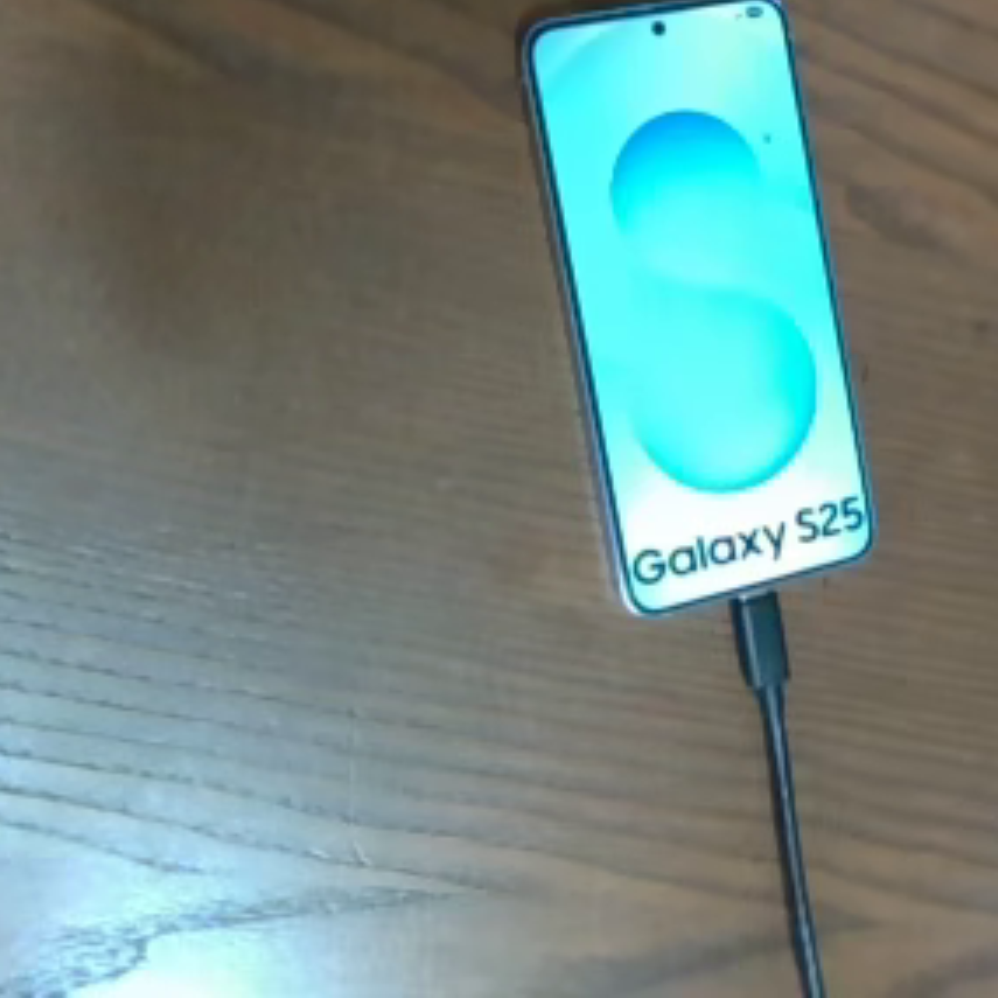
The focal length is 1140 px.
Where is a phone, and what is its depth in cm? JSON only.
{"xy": [663, 85], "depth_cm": 27.4}
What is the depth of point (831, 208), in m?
0.295
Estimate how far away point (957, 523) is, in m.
0.306
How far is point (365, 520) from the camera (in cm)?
26.6
